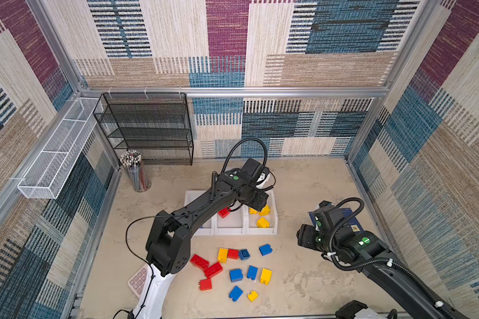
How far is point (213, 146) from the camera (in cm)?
120.5
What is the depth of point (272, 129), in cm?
114.2
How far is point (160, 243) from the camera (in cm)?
56.3
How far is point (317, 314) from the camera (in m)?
0.80
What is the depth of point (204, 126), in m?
1.13
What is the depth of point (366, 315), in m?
0.63
